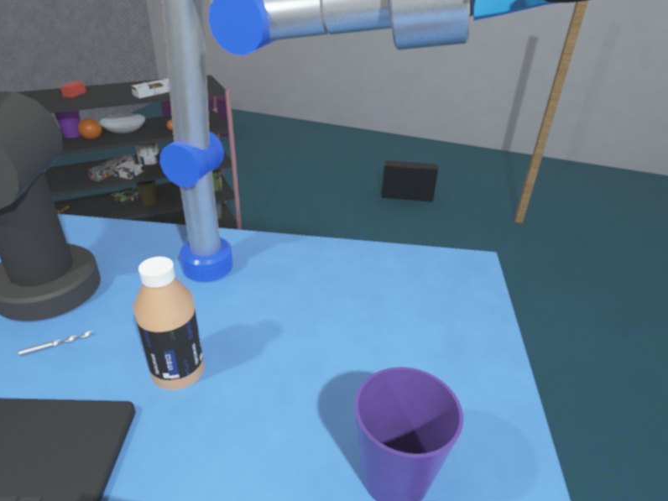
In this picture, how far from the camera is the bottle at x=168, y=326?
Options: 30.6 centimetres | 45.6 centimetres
45.6 centimetres
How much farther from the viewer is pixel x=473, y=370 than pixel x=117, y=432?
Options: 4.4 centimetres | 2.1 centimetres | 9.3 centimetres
9.3 centimetres
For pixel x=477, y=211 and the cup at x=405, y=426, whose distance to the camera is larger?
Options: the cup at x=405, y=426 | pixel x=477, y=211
pixel x=477, y=211
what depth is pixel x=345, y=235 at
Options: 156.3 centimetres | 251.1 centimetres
251.1 centimetres
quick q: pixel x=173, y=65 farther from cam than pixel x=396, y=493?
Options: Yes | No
Yes
